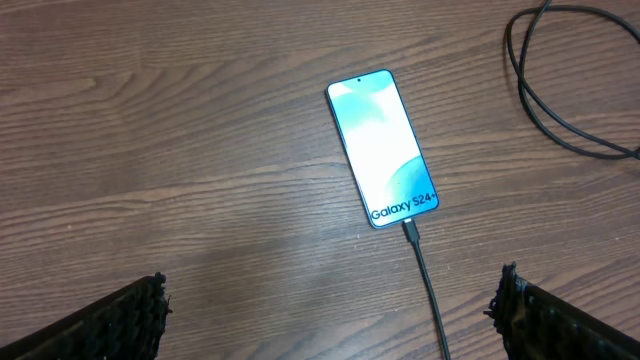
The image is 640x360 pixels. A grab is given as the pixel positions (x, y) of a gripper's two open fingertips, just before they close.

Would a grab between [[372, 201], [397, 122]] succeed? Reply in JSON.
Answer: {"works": false, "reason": "too_narrow"}

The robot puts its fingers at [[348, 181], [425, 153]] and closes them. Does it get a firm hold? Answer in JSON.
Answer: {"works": true}

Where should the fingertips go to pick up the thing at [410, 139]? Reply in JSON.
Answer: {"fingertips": [[344, 172], [423, 147]]}

